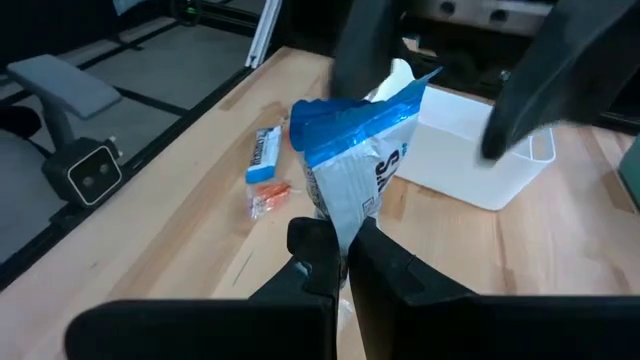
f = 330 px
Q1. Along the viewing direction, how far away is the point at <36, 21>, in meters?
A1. 1.93 m

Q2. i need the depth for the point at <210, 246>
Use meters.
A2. 0.29 m

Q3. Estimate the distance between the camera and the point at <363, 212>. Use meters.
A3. 0.09 m

